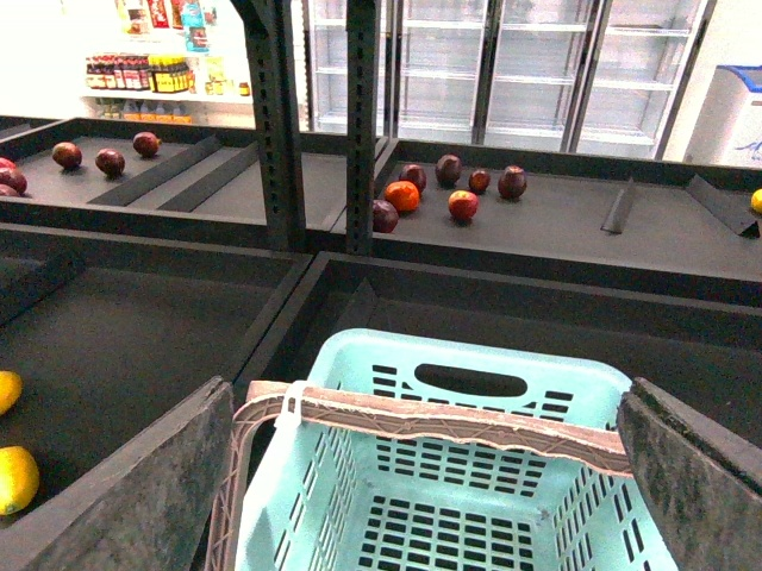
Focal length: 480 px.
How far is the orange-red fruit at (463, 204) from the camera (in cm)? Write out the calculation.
True size ≈ 7.6 cm
Edge pixels: (463, 190), (463, 220)
Apparent size = 220 − 190 = 30 px
Depth = focal length × true size ÷ apparent size = 480 × 7.6 ÷ 30 = 121.6 cm
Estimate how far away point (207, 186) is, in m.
1.373
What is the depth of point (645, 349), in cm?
76.6
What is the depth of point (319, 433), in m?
0.409
